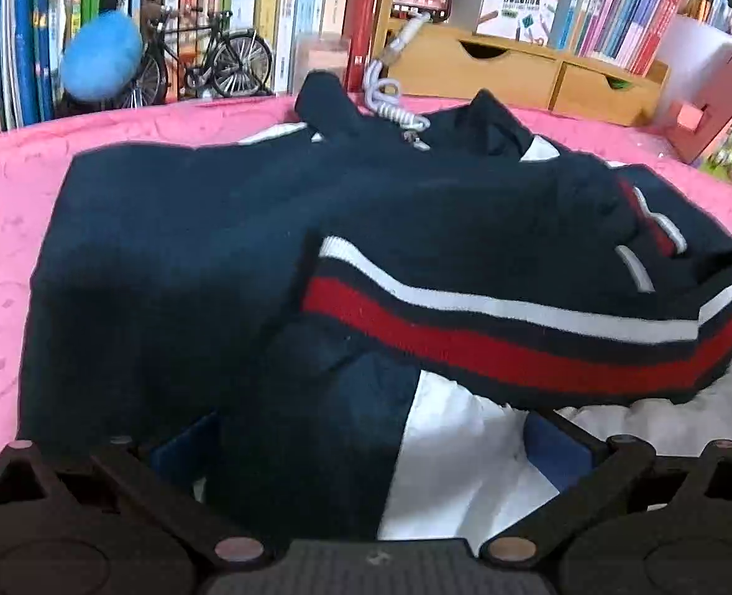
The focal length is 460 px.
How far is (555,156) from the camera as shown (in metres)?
0.33

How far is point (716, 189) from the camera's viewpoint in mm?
463

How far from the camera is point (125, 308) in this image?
160 mm

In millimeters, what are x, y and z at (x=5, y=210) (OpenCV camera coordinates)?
(-231, -56, 227)

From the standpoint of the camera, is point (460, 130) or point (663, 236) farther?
point (460, 130)

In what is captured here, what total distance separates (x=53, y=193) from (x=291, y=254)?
7.51 inches

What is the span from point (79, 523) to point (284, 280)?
127 millimetres

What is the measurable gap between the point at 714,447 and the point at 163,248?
0.670ft

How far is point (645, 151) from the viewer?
0.50 meters

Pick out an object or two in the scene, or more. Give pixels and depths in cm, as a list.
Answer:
- navy sweater [205, 246]: 19.0 cm
- wooden drawer box [522, 66]: 47.1 cm
- model bicycle [205, 57]: 37.5 cm

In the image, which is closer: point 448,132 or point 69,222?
point 69,222

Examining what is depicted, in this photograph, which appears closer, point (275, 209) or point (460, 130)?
point (275, 209)

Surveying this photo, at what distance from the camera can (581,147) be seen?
44.9cm

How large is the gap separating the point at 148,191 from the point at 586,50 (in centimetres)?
57.7

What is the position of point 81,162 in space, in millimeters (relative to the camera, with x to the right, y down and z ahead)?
(-171, -81, 231)

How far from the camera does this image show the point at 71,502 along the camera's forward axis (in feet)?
0.20

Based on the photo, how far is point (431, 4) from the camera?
1.367ft

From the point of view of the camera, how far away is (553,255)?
213mm
